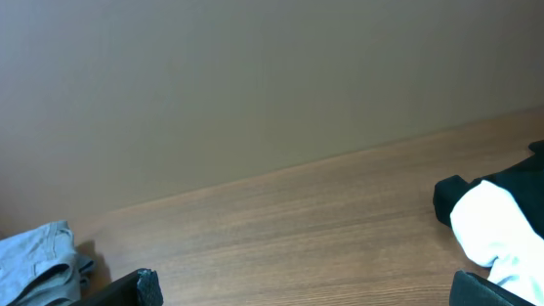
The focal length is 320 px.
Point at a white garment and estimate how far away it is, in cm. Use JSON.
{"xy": [502, 244], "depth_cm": 28.3}
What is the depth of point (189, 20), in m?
0.532
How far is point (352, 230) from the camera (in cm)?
41.4
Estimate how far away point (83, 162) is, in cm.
71.1
